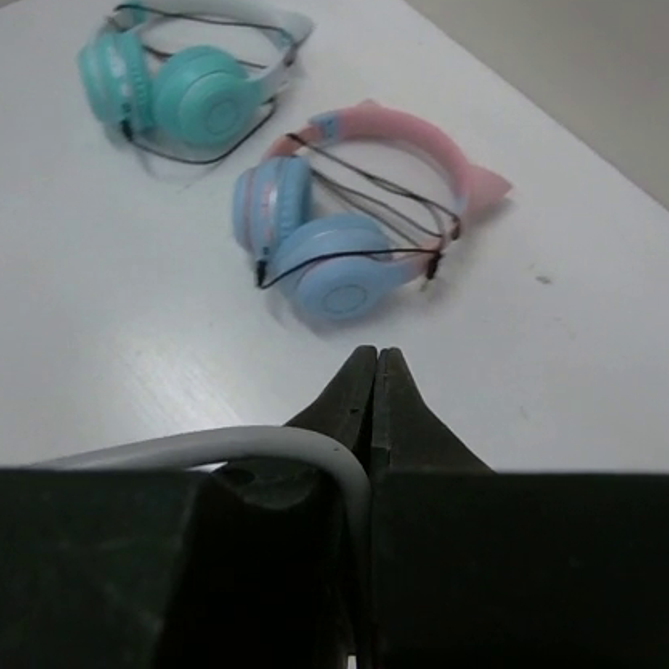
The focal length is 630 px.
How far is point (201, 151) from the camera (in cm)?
56.2
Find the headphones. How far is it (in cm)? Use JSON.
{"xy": [332, 263], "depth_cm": 44.1}
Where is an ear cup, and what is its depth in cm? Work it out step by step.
Location: (207, 100)
Endpoints: (159, 70), (249, 123)
Size in pixels = √((249 - 159)² + (123 - 70)²) = 104 px
Real size ≈ 8.4 cm
Distance = focal length · real size / size in pixels = 630 · 8.4 / 104 = 50.9 cm
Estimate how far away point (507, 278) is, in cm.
53.1
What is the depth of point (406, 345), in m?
0.496
